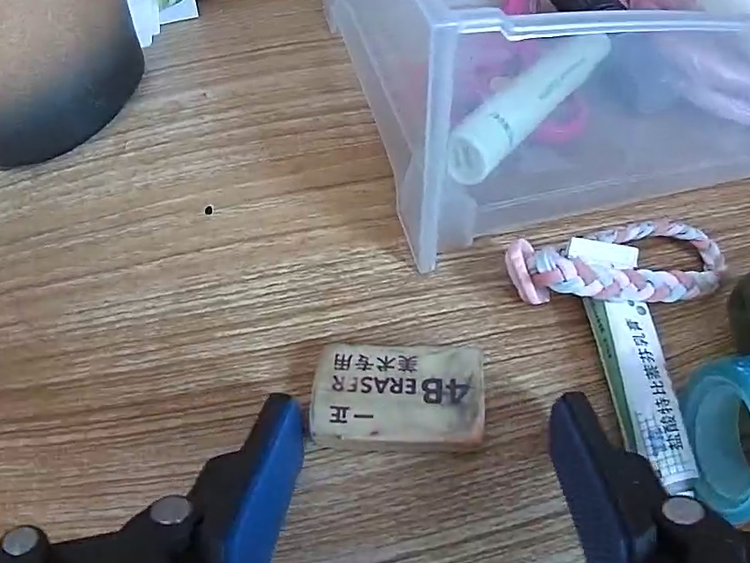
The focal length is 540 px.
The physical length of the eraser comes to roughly 40mm.
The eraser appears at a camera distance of 121mm.
